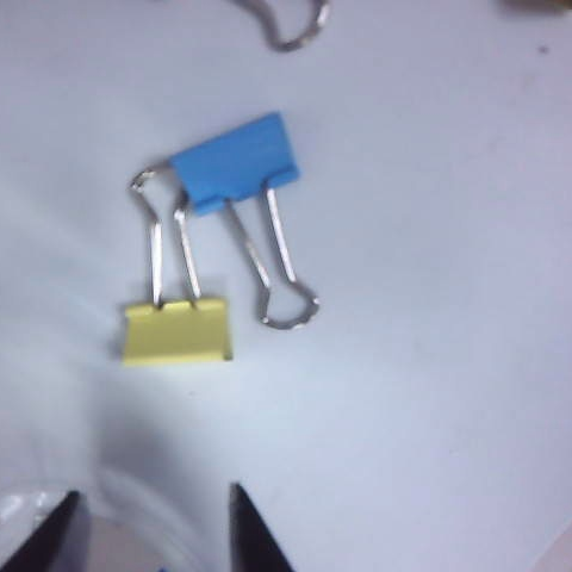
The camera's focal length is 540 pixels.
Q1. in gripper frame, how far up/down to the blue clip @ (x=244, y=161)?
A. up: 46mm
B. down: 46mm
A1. A

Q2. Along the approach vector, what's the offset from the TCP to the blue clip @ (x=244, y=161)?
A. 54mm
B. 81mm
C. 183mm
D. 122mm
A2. A

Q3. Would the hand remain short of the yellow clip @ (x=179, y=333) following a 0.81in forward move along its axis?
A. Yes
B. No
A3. A

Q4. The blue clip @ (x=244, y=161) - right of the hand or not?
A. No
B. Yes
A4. B

